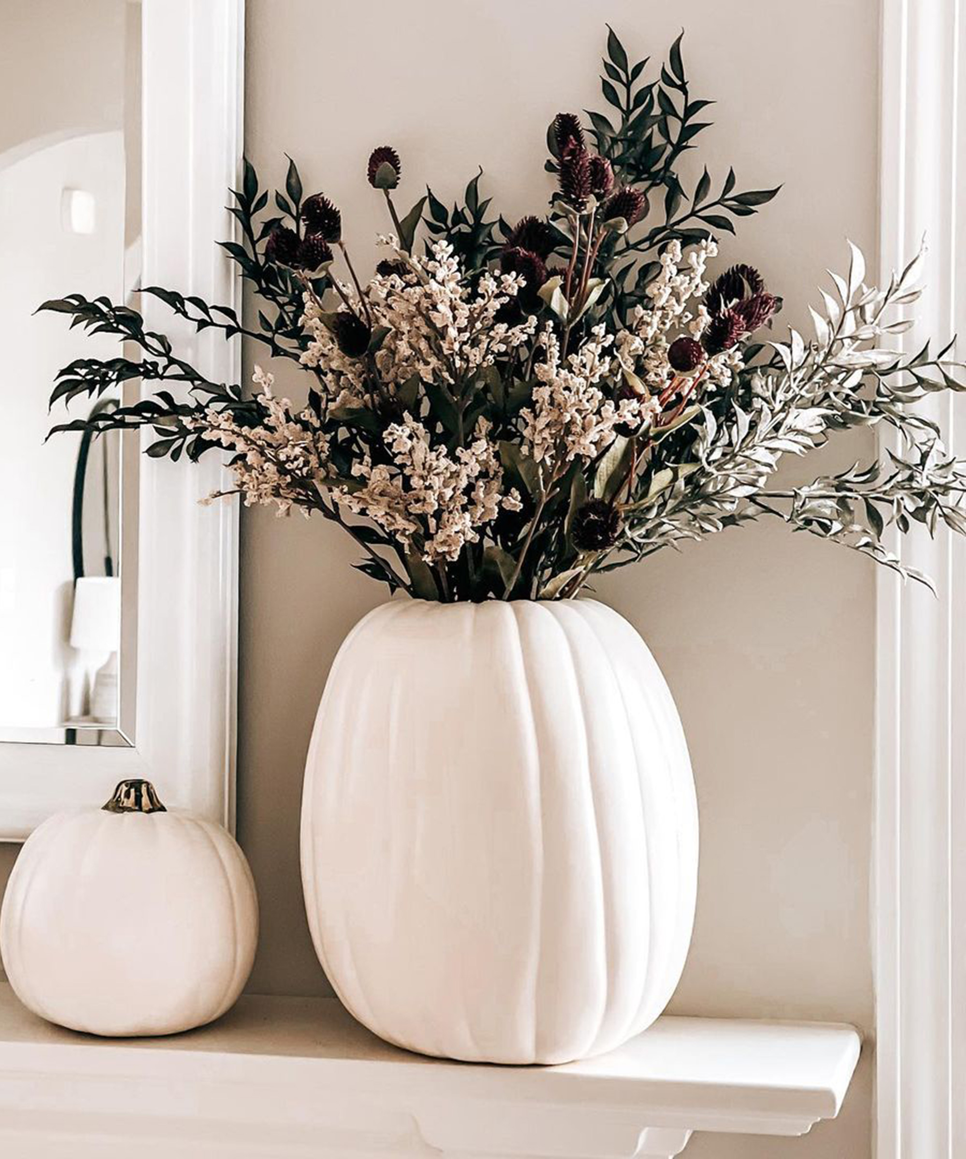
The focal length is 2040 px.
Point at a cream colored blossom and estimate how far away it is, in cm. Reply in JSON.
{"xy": [432, 491], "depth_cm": 107.8}
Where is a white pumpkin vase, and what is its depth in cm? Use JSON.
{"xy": [500, 829], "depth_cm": 108.5}
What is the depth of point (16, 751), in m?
1.283
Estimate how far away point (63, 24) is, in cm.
127.5
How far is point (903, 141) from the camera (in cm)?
118.8
